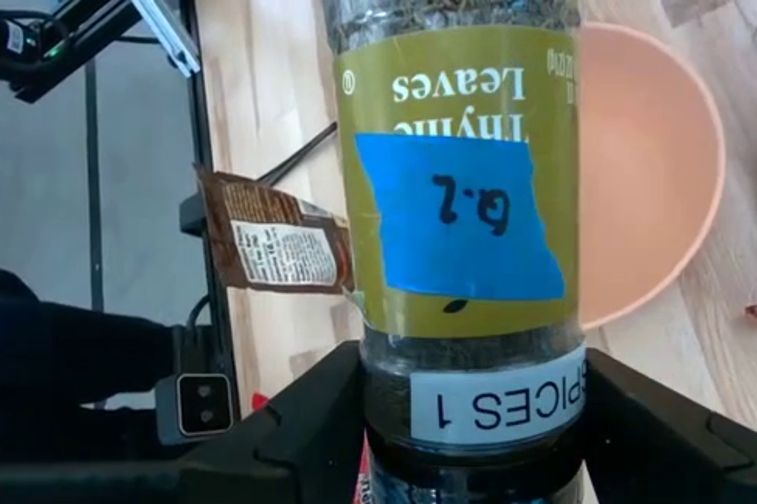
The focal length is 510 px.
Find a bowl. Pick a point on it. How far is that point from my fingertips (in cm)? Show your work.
Where the fingertips would meet: at (473, 367), depth: about 10.9 cm
Bowl: at (650, 123), depth: about 23.9 cm
Forward = object depth - fingertip depth = 23.9 - 10.9 = 13.0 cm
Right of the fingertips: about 9.7 cm
Down from the fingertips: about -9.4 cm
Total distance = sqrt(forward^2 + right^2 + down^2) = sqrt(13.0^2 + 9.7^2 + (-9.4)^2) = 18.7 cm
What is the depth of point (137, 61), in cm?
199.1
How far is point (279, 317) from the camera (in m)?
0.385
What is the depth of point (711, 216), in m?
0.197
